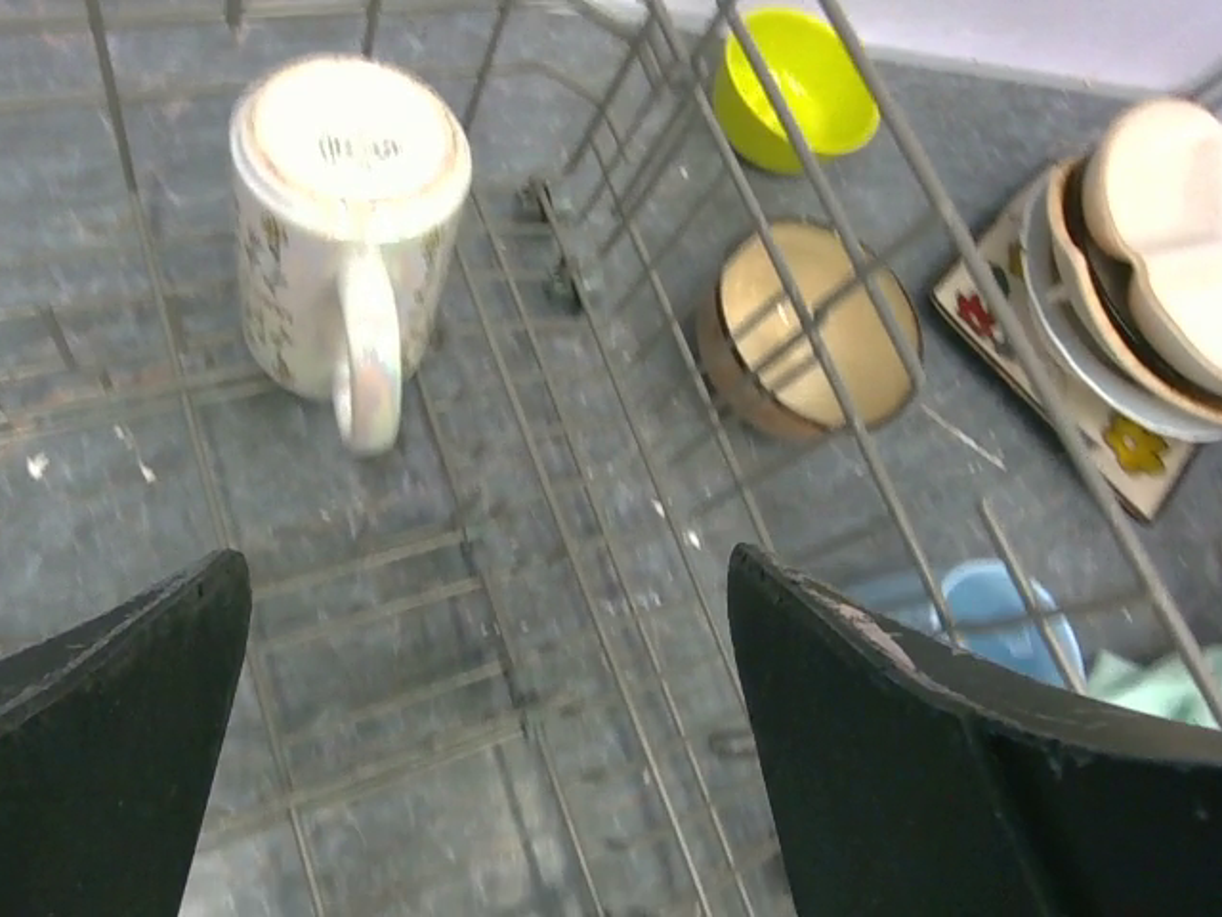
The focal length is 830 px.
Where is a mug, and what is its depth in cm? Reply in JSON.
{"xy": [350, 153], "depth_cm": 29.1}
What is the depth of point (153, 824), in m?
0.105
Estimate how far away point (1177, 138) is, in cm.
52.5
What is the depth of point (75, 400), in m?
0.389
